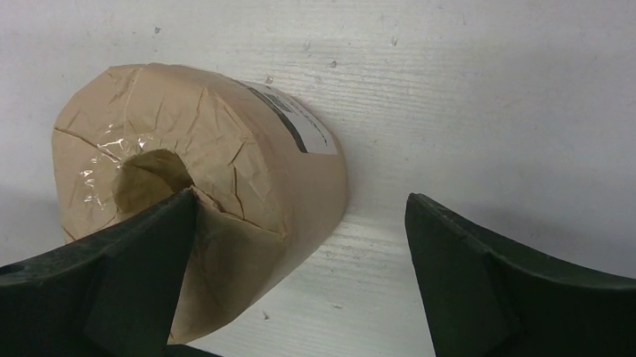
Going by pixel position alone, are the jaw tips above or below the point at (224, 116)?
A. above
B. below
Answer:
B.
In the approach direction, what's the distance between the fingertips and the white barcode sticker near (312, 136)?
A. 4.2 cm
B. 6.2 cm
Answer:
A.
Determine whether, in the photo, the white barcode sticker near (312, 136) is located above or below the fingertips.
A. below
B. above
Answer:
B.
